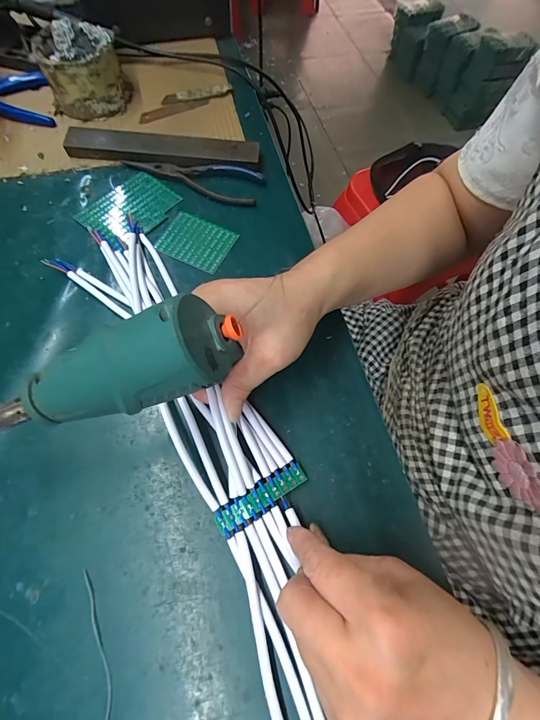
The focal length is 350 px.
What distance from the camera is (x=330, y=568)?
0.18m

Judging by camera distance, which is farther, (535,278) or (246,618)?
(246,618)

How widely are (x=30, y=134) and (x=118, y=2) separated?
0.32 meters

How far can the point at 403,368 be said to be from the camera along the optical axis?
38.2cm

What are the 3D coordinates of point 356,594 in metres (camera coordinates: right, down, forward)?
(0.041, 0.111, 0.168)

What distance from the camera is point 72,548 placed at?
25.0 cm

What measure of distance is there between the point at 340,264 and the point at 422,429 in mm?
179

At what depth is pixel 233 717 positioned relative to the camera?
0.713 ft

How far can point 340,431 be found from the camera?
0.927ft

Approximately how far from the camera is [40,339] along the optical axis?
12.14 inches

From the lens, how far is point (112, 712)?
0.713 feet

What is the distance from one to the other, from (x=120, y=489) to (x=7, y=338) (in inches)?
6.79

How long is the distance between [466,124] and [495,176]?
175.8 cm

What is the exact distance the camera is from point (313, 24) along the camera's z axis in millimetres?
2077

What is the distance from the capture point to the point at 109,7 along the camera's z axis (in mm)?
544

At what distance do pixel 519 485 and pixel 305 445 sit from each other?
139mm

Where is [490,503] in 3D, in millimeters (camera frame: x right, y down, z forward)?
(142, 92, 225)

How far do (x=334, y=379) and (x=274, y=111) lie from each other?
56.7 cm

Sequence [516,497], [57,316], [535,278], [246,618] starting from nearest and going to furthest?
[535,278], [516,497], [246,618], [57,316]

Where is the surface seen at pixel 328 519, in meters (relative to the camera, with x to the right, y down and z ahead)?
(0.043, 0.117, 0.260)

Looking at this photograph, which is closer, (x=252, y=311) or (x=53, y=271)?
(x=252, y=311)

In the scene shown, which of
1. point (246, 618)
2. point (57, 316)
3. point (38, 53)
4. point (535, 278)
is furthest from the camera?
point (38, 53)
